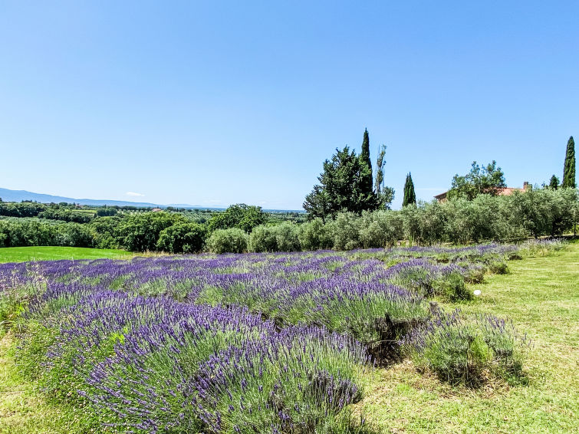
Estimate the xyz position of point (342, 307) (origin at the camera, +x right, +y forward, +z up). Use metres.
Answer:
(0.64, 3.52, -1.11)

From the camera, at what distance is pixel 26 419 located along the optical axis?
2.50m

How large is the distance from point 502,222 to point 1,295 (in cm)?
2228

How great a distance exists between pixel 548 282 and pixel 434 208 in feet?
40.2

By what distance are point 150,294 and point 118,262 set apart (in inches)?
329

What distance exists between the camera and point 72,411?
251cm

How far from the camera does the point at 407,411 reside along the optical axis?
7.69 ft

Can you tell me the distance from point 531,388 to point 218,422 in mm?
2716

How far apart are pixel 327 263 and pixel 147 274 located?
4.85 m

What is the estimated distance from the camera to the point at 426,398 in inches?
99.0

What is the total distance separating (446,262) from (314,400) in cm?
919

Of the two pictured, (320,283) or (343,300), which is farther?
(320,283)

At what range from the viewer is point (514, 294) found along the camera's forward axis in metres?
5.93

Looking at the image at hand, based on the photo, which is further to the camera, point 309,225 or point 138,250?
point 138,250

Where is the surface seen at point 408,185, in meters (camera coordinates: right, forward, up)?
(18.92, 46.00, 4.94)

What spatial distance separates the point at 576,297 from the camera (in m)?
5.44

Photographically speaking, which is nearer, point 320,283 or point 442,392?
point 442,392

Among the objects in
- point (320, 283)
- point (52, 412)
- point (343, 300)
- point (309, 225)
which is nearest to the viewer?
point (52, 412)

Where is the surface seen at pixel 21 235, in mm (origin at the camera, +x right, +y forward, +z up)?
(-35473, 38312, -2490)

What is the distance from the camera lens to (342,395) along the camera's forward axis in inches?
73.0

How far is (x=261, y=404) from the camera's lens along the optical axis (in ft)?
5.42

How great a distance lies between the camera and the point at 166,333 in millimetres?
2434

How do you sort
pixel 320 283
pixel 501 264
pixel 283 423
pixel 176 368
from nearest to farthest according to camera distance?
pixel 283 423 < pixel 176 368 < pixel 320 283 < pixel 501 264
